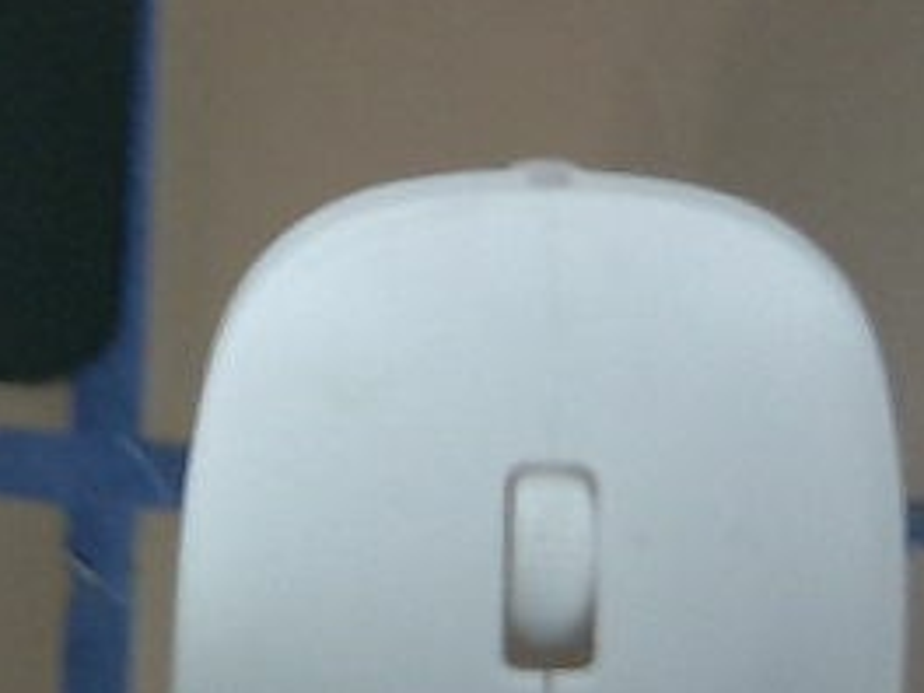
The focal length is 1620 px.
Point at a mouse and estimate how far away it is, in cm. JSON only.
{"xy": [544, 551], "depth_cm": 12.7}
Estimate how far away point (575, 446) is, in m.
0.127
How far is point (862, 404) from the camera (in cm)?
13.0
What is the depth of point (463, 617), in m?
0.127
